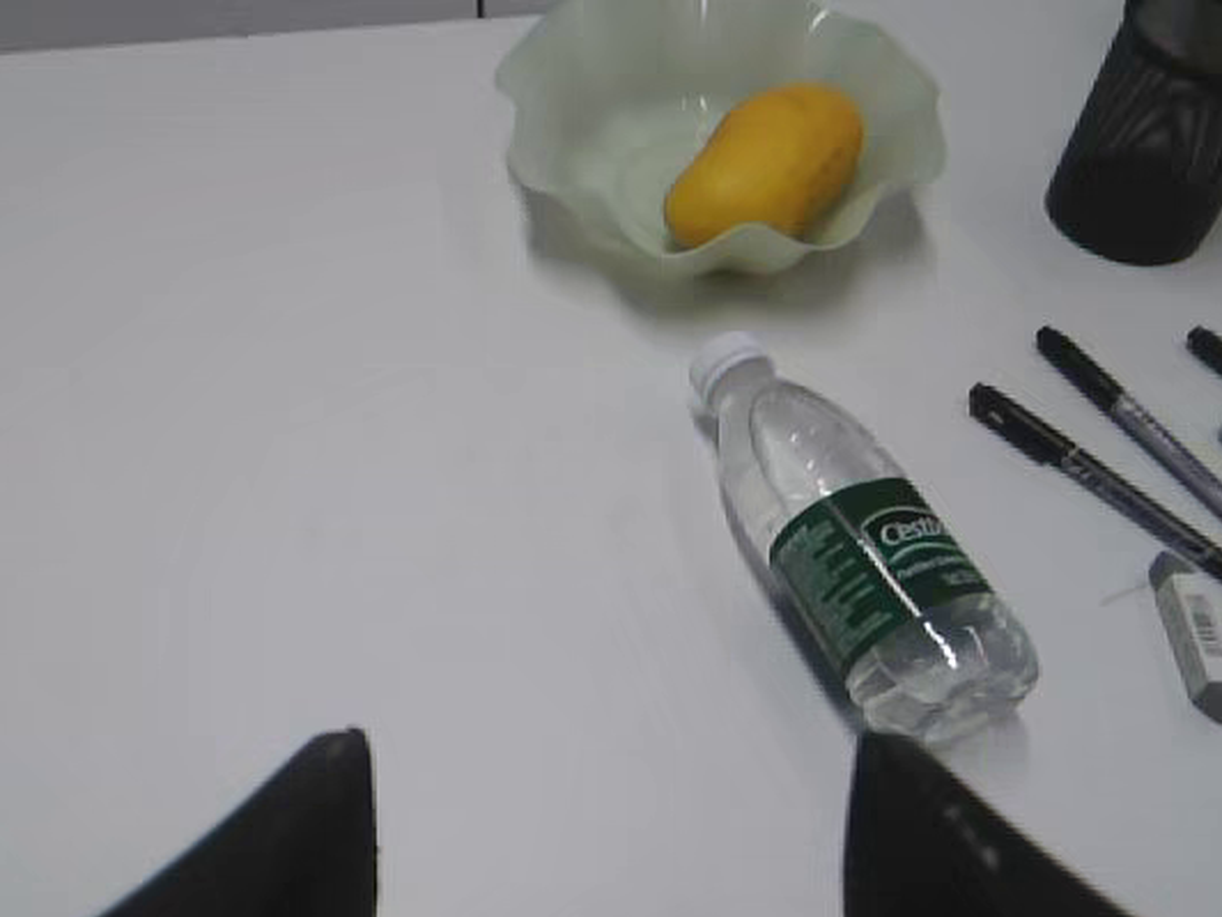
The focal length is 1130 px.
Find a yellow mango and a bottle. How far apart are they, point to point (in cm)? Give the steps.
Yellow mango: at (779, 159), depth ≈ 50.3 cm
Bottle: at (929, 649), depth ≈ 35.4 cm
Difference across the image ≈ 20.0 cm
Depth difference = 50.3 - 35.4 = 14.9 cm
Total distance = √(difference across the image² + depth difference²) = √(20.0² + 14.9²) = 24.9 cm
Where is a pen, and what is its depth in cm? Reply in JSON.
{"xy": [1025, 430], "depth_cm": 46.9}
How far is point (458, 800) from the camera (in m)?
0.366
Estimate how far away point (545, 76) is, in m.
0.554
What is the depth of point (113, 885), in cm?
34.5
